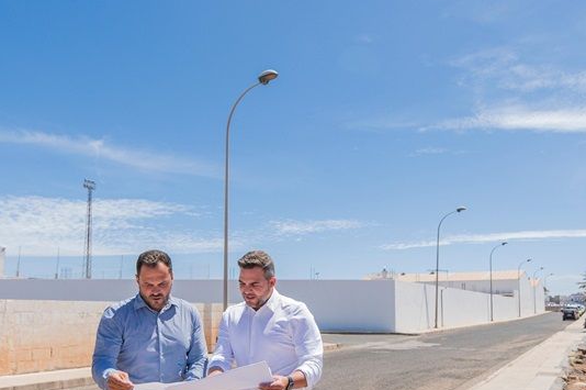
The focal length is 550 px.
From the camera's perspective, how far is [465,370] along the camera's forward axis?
14516mm

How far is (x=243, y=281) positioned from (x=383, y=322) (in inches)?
1293

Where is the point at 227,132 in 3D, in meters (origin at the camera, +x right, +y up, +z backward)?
(-2.22, 1.94, -19.08)

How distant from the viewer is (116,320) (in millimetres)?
2887

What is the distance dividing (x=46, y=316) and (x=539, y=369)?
1249 cm

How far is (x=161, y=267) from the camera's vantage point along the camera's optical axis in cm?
297

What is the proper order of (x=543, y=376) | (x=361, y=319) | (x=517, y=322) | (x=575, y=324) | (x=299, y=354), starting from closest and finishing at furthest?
(x=299, y=354) < (x=543, y=376) < (x=361, y=319) < (x=575, y=324) < (x=517, y=322)

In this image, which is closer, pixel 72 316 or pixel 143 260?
pixel 143 260

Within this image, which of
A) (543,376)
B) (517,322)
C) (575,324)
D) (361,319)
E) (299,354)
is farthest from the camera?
(517,322)

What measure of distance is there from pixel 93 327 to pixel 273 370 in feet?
42.6

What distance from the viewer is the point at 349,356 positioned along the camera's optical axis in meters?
18.7

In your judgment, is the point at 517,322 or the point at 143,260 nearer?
the point at 143,260

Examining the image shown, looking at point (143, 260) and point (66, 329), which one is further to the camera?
point (66, 329)

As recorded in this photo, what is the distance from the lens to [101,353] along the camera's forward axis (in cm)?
277

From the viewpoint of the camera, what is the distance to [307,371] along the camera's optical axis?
8.97ft

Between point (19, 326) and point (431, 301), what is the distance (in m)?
34.1

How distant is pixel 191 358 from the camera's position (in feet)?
10.0

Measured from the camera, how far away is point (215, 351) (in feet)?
10.1

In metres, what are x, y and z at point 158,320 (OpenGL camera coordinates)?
(-0.74, -0.70, -2.96)

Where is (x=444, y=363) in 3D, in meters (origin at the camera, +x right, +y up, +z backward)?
(4.64, -5.24, -16.47)

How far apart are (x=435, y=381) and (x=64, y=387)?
8.32 m

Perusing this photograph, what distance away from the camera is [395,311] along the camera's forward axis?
34.3m

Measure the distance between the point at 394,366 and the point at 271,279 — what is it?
44.9ft
